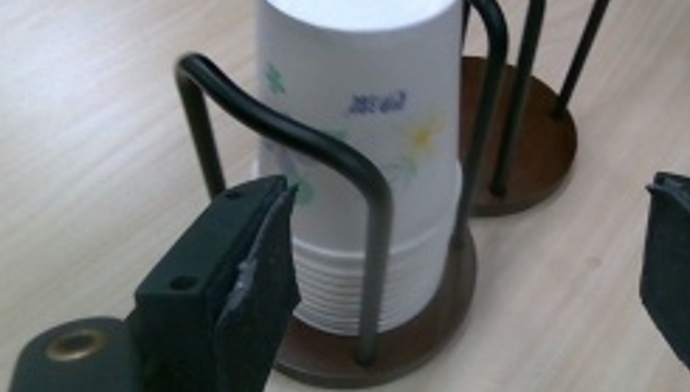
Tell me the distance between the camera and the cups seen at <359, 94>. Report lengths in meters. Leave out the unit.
0.150
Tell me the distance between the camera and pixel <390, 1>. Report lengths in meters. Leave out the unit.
0.152
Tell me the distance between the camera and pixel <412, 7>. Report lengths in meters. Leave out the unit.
0.151
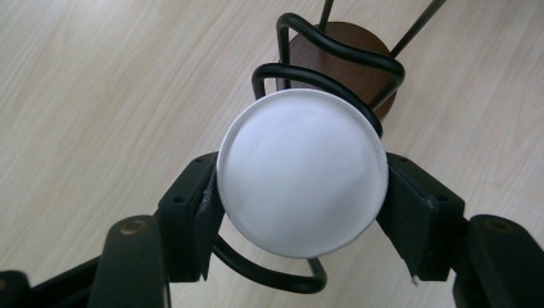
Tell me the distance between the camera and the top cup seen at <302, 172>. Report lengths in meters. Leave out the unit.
0.085
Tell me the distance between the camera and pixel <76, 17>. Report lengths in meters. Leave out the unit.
0.271
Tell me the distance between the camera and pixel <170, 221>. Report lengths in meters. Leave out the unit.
0.069
